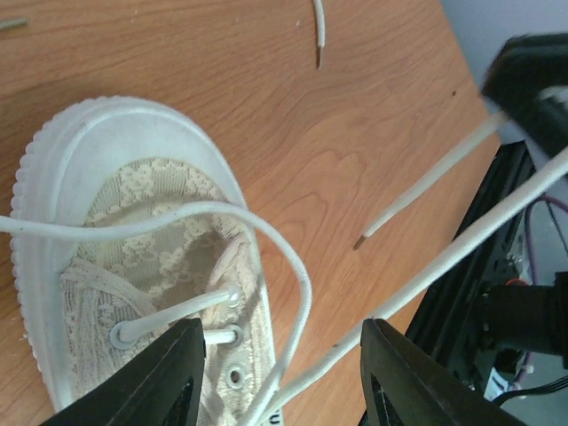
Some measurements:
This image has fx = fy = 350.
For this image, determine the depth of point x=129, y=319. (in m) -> Its depth is about 0.118 m.
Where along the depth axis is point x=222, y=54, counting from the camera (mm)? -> Estimated at 218 mm.
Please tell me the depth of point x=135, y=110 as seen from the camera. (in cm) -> 13.0 cm, roughly.
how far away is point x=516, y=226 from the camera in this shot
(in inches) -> It's roughly 18.0 in from the lens.
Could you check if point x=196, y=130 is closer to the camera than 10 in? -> Yes.
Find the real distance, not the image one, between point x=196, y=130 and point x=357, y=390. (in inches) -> Approximately 8.2 in.
